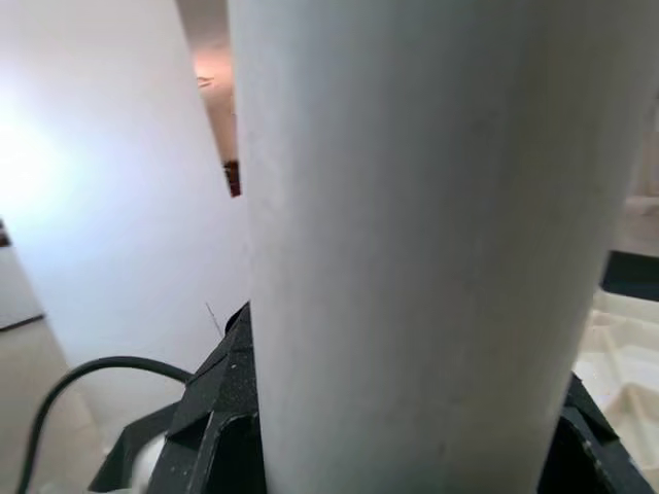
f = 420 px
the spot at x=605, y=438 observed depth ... 65mm.
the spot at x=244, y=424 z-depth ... 60mm.
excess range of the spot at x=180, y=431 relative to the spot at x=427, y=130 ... 21mm.
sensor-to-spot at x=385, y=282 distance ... 46mm.
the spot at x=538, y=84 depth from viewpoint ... 39mm.
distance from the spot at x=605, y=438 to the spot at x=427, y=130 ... 59mm.
